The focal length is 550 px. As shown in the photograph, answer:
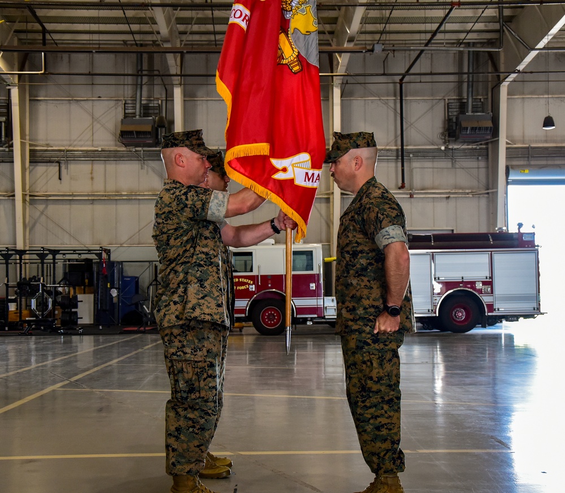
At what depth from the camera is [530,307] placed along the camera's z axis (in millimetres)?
14297

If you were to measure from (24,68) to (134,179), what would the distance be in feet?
17.0

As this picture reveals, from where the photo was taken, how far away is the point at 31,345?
12.2 metres

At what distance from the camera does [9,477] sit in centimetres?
357

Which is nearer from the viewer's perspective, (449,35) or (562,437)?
(562,437)

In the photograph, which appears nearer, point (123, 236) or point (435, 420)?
point (435, 420)

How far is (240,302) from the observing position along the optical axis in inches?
555

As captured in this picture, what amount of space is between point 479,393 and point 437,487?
3285mm

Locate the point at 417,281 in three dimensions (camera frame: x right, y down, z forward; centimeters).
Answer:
(351, 92, 1444)

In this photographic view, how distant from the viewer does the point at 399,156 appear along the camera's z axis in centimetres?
1897

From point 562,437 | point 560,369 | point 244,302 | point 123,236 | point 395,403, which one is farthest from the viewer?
point 123,236

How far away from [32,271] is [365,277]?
58.4ft

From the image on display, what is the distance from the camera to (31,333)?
15008 mm

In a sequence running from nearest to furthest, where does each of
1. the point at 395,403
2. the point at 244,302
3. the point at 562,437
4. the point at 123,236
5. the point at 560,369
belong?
the point at 395,403 < the point at 562,437 < the point at 560,369 < the point at 244,302 < the point at 123,236

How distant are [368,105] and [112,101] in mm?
8730

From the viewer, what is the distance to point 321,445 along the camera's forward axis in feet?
14.0

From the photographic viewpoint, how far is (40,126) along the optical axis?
18875 millimetres

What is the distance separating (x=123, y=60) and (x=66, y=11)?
2557mm

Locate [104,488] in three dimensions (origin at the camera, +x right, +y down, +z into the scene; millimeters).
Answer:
(-1080, 1466, 3361)

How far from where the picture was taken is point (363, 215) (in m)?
3.22

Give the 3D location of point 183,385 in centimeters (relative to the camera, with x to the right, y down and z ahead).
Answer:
(-55, 77, 308)

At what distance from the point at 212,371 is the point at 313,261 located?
37.2ft

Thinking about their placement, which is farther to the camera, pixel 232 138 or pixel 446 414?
pixel 446 414
